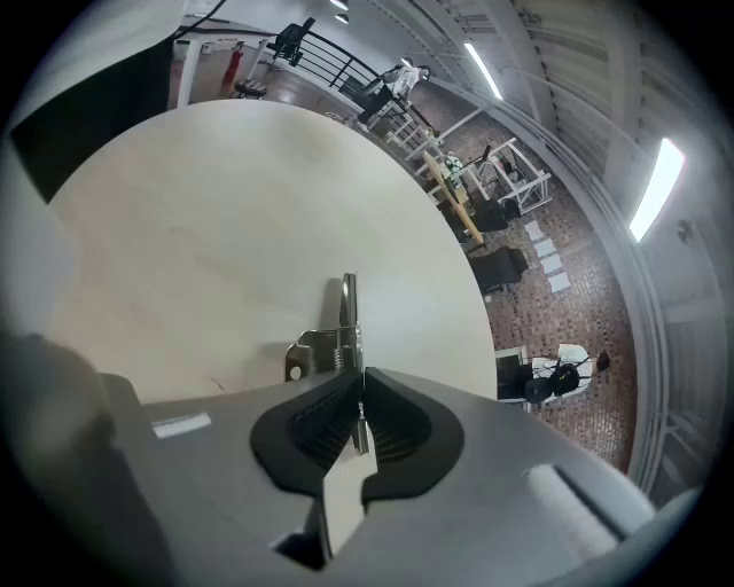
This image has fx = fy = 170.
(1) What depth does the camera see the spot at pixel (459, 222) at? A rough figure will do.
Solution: about 141 centimetres
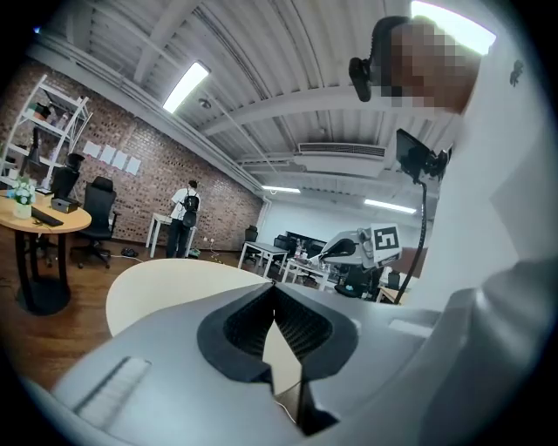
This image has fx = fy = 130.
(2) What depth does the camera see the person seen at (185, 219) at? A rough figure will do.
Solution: about 154 centimetres
